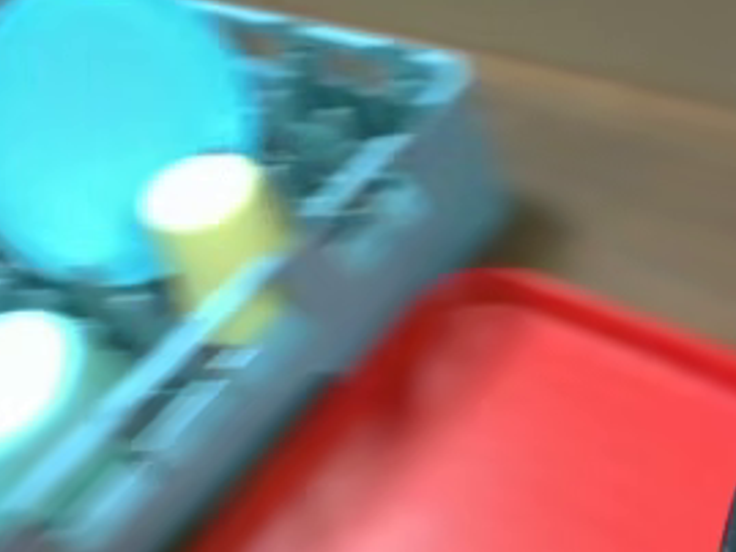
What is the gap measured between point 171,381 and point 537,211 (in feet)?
0.800

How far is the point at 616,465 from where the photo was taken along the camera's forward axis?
414 mm

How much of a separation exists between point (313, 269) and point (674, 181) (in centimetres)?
22.4

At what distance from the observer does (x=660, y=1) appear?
20.51 inches

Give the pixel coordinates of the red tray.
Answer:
(718,493)

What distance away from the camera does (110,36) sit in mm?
506

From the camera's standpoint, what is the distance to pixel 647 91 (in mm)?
577

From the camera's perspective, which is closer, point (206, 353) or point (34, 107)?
point (206, 353)

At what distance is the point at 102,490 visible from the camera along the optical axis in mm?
400

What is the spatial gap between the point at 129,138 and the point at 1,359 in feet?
0.515

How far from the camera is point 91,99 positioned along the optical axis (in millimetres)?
505

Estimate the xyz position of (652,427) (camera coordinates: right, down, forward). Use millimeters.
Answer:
(128, 68, 421)

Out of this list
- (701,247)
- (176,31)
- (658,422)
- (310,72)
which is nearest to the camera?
(658,422)

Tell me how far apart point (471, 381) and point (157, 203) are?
7.27 inches

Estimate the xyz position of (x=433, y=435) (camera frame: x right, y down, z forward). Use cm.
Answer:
(3.1, 7.7, 44.8)

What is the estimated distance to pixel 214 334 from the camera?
0.413 meters

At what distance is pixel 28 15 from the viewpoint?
47.5cm

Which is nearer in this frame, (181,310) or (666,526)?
(666,526)
